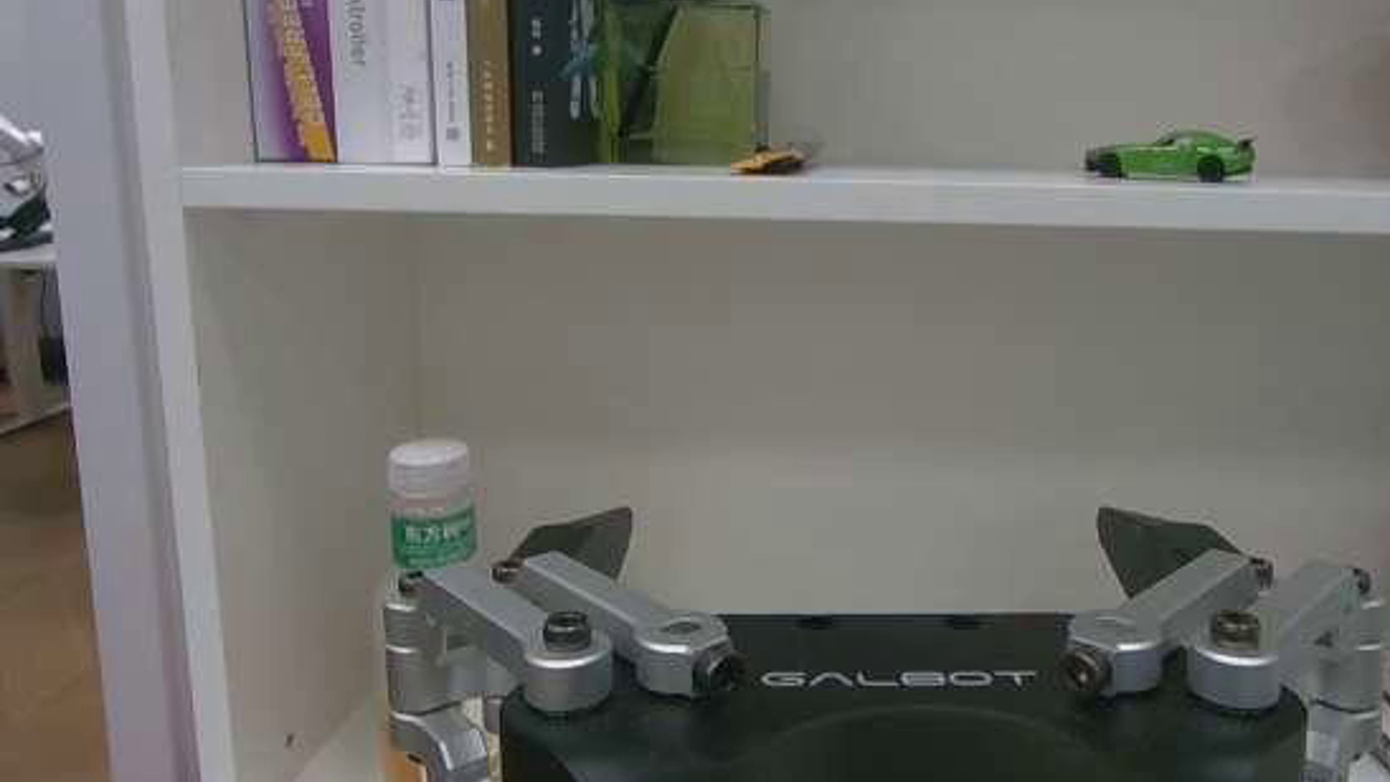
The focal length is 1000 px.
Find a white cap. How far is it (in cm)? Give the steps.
Location: (424, 468)
Opposite edges: (389, 469), (470, 469)
Span in the image = 470 - 389 = 81 px
Physical span ≈ 3.8 cm
Distance = focal length · physical span / span in the image = 1000 · 3.8 / 81 = 46.9 cm
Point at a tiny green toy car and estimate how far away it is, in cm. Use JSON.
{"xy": [1185, 156], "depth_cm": 49.3}
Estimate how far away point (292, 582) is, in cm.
55.6
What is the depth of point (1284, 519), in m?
0.72
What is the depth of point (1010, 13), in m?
0.66
